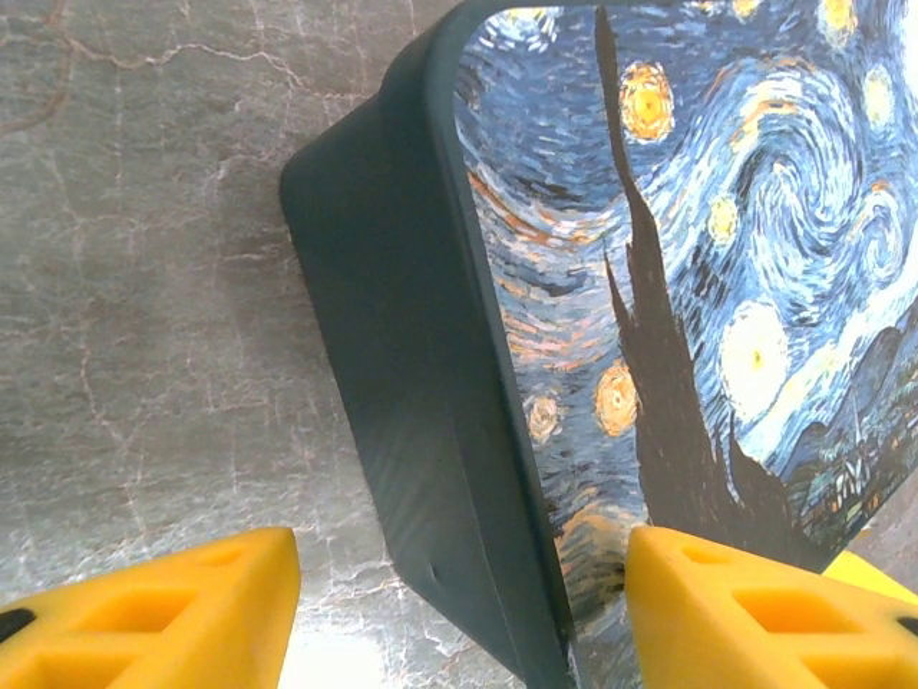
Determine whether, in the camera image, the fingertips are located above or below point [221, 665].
Above
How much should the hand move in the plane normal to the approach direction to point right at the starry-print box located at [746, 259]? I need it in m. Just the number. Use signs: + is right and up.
0.054, 0.041
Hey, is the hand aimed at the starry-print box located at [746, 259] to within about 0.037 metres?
No
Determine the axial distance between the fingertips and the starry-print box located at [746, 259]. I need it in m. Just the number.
0.033
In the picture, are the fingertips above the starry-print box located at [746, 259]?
No
